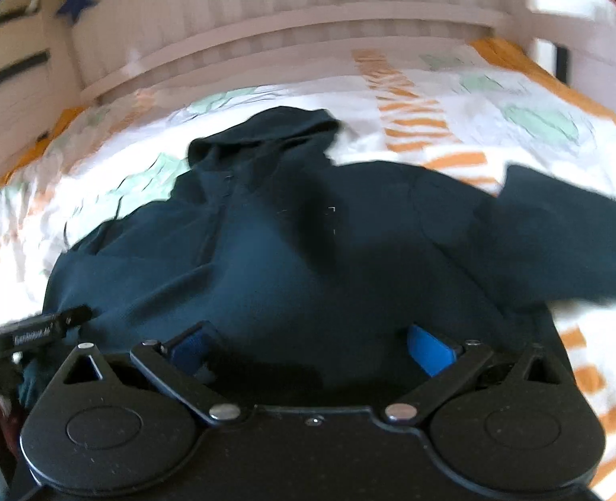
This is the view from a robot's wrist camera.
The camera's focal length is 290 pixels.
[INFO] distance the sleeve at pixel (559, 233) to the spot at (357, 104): 40.9 cm
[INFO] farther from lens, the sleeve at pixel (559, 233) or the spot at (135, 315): The spot at (135, 315)
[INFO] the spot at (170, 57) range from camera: 85.2 cm
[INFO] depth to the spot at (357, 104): 45.9 cm
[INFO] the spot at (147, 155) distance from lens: 49.3 cm
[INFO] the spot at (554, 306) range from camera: 13.1 cm
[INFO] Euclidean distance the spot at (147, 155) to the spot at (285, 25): 66.8 cm
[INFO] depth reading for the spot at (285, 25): 77.4 cm
